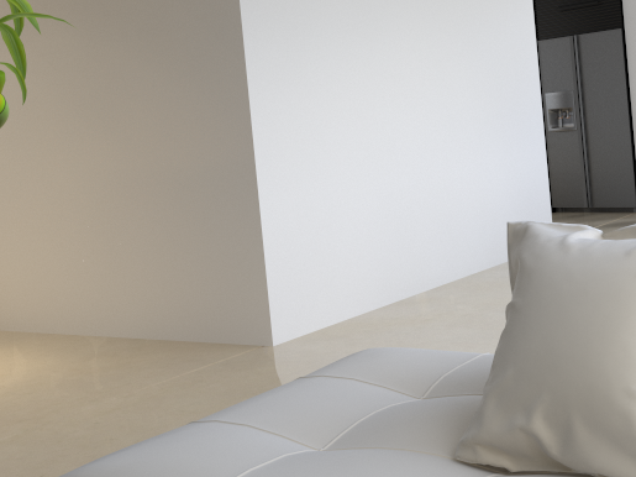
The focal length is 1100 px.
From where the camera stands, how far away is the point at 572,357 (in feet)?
6.73

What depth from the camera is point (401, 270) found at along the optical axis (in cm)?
709

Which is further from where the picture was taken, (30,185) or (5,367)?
(30,185)

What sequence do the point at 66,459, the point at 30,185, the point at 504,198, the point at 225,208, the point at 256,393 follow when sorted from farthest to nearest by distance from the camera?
the point at 504,198 → the point at 30,185 → the point at 225,208 → the point at 256,393 → the point at 66,459

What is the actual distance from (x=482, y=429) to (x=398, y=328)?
397 cm

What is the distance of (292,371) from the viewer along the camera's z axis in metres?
5.34

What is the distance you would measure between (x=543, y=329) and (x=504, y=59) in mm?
6540

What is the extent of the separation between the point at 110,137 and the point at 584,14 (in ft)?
20.2

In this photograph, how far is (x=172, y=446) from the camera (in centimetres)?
247

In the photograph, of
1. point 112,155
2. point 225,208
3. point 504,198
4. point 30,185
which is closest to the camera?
point 225,208

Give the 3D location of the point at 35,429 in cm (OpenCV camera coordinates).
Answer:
(-120, 81, 467)

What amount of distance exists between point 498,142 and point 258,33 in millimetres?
2926

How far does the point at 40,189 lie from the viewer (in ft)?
22.6

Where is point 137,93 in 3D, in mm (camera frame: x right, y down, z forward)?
(-1048, -843, 6288)

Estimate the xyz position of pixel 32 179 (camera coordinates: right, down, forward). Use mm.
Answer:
(-1821, -373, 6910)

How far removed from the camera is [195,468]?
2333 mm

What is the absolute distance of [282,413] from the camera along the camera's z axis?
8.87 feet

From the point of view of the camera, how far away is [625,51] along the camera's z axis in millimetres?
10640

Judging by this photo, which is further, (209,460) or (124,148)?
(124,148)

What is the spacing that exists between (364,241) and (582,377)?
4718 millimetres

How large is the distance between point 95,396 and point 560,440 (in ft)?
11.4

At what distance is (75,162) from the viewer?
6.66 m
